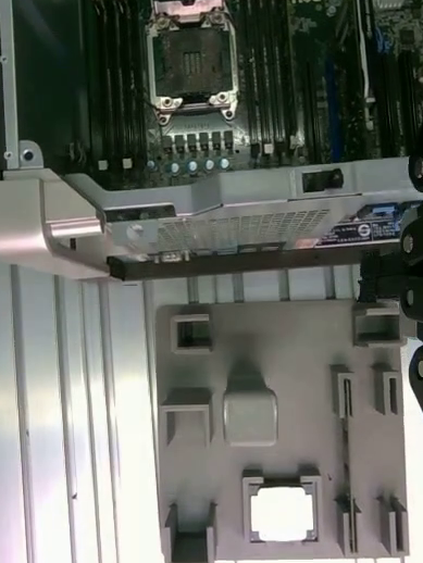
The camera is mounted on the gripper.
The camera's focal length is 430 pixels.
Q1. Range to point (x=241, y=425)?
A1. 22.5 centimeters or so.

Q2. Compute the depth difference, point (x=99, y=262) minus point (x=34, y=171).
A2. Roughly 8.4 centimeters farther from the camera.

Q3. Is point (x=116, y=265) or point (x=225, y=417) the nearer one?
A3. Point (x=225, y=417) is the nearer one.

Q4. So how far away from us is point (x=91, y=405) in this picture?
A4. Approximately 37.4 centimeters.

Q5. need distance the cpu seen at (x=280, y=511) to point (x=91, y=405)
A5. Looks like 18.3 centimeters.

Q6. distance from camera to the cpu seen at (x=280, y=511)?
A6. Maybe 33.7 centimeters.

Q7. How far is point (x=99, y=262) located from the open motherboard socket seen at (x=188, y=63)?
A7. approx 19.6 centimeters

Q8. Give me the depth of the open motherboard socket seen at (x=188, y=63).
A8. The camera is 37.6 centimeters from the open motherboard socket seen at (x=188, y=63).

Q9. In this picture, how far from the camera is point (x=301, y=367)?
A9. Its depth is about 36.2 centimeters.

